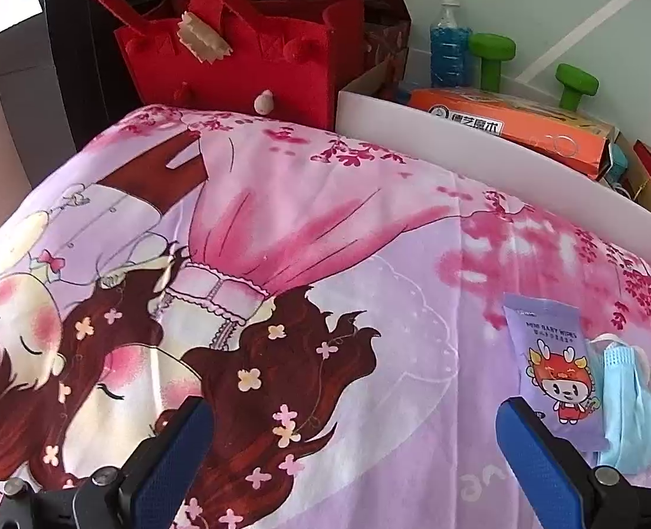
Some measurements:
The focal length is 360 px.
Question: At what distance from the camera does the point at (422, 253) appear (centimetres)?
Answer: It's about 24.1 cm away.

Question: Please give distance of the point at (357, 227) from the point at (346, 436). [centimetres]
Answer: Close to 14.5 cm.

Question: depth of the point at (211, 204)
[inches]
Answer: About 10.2 in.

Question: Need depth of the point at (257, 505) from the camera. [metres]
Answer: 0.131 m from the camera.

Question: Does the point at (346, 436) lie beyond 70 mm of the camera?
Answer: yep

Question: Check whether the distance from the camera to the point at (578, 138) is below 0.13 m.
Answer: nope

